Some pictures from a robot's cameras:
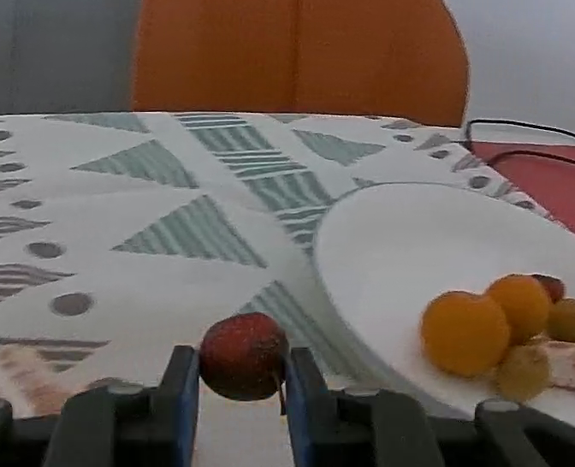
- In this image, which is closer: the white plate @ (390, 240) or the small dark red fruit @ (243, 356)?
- The small dark red fruit
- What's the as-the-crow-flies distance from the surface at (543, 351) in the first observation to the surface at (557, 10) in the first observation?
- 87.7 cm
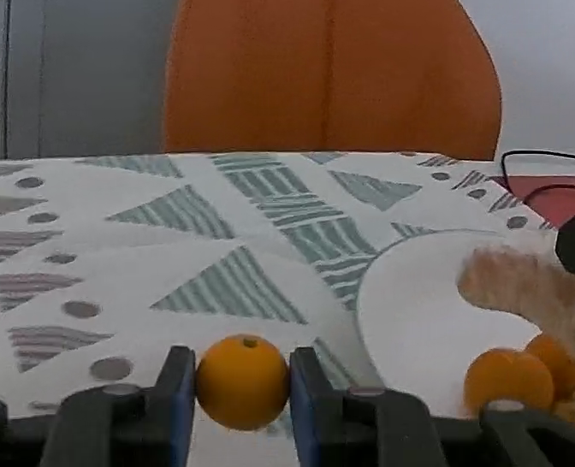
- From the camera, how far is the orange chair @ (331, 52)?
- 79.1 cm
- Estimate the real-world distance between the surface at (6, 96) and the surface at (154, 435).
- 161.4 cm
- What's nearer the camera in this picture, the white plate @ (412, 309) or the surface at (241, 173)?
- The white plate @ (412, 309)
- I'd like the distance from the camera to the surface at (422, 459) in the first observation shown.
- 8.1 cm
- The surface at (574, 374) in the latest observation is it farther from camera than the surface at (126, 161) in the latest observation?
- No
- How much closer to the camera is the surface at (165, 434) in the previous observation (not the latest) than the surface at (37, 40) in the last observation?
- 136.8 cm
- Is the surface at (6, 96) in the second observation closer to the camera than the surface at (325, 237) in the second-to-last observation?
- No
